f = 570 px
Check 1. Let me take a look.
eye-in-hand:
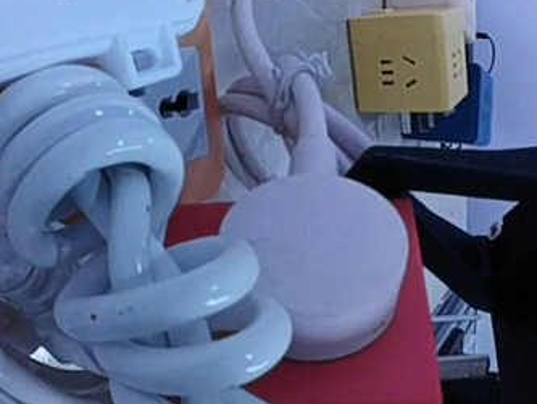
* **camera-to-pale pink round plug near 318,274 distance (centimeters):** 10.0
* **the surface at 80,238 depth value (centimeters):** 9.4
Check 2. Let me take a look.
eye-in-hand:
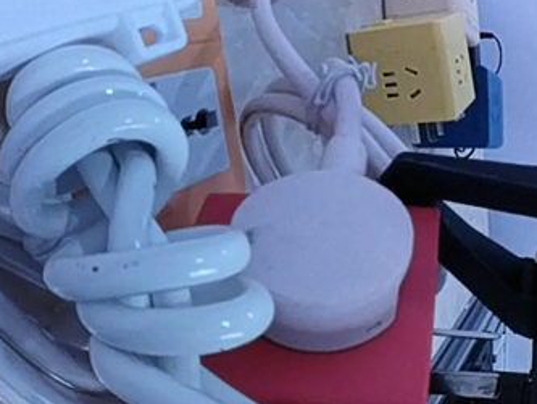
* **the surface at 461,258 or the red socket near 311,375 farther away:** surface at 461,258
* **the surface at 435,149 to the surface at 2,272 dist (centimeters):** 36.7
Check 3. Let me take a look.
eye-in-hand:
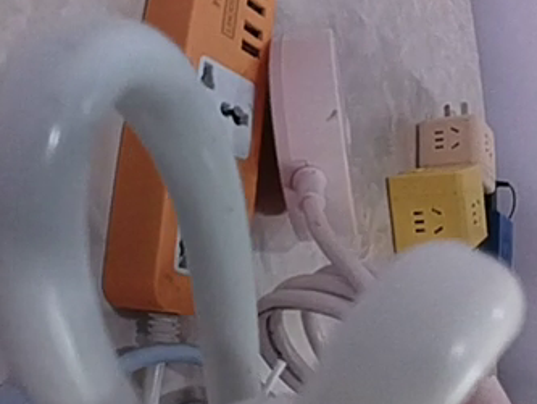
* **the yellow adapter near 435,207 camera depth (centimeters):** 39.6
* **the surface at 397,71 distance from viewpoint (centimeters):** 45.1
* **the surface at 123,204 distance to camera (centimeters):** 20.9
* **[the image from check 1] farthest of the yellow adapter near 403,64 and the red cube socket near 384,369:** yellow adapter
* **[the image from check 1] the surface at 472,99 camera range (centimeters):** 39.3
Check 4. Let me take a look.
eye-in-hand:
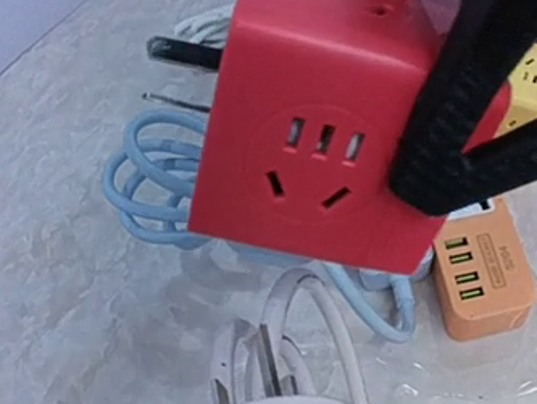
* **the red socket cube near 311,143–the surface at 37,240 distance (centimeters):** 34.7
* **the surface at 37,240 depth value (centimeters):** 40.5
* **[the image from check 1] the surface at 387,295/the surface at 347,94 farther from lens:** surface at 347,94
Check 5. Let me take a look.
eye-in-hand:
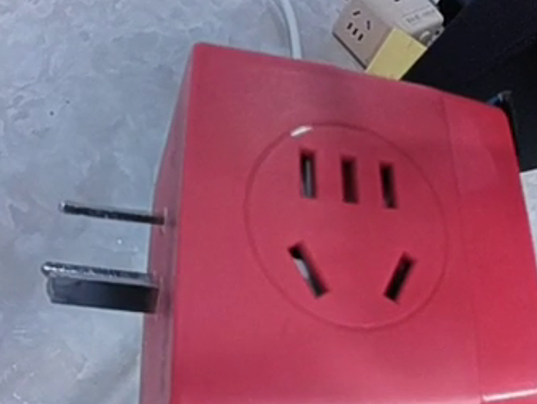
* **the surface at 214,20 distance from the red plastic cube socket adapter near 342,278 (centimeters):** 37.2
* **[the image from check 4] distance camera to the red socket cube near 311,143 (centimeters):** 11.3
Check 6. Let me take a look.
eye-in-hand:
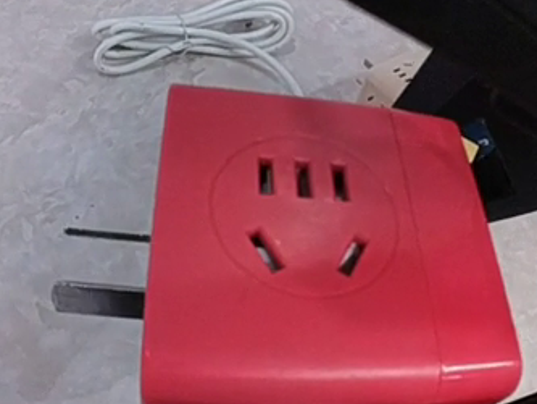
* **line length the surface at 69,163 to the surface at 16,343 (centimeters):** 13.9
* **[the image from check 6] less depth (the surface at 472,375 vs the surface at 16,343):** surface at 472,375
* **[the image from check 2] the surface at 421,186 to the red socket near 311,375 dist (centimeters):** 5.4
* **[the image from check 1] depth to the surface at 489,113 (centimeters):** 43.0
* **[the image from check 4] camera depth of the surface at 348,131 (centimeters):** 11.1
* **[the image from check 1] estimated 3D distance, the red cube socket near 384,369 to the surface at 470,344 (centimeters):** 65.6
